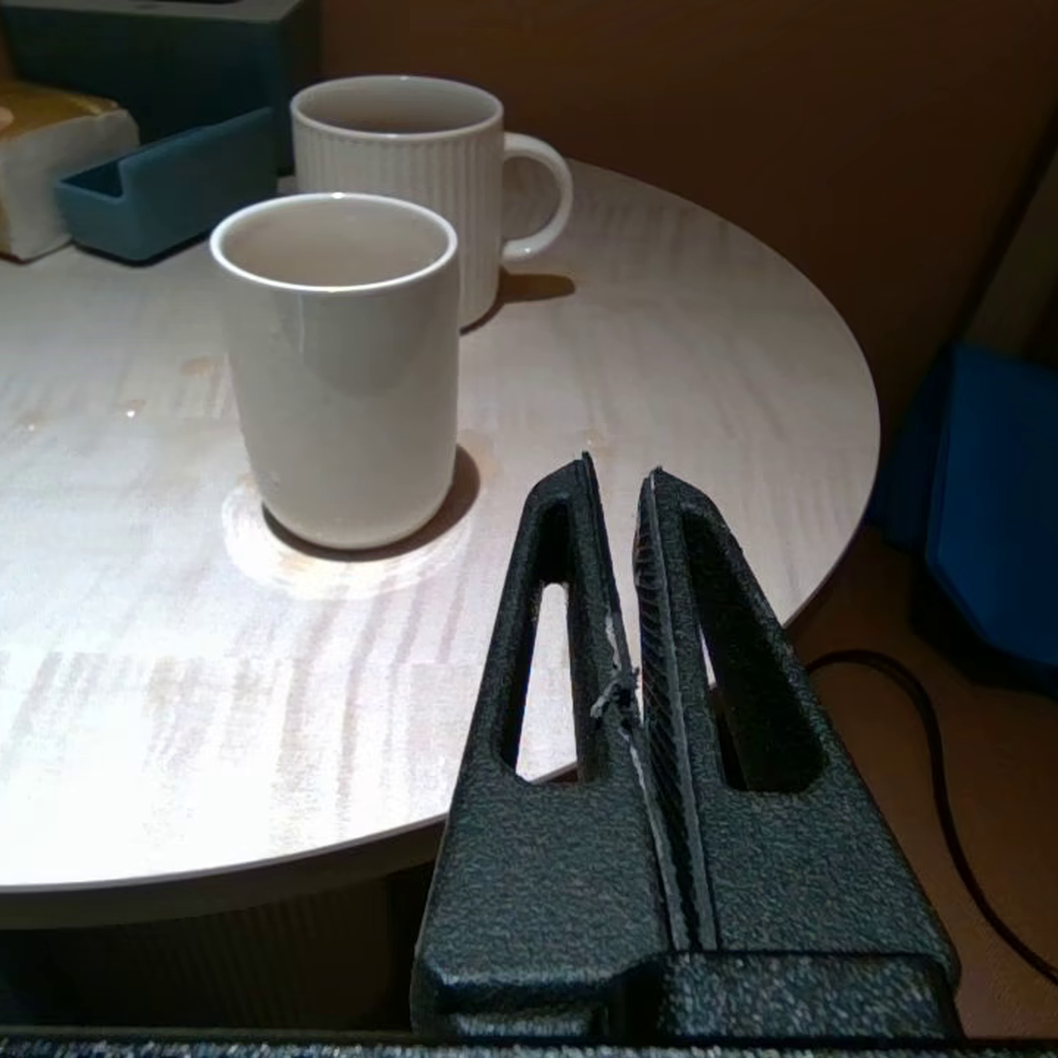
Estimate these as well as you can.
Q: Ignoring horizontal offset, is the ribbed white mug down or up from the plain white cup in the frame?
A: up
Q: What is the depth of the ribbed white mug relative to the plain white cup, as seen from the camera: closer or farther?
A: farther
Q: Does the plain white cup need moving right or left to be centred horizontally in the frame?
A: right
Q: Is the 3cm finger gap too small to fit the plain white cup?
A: yes
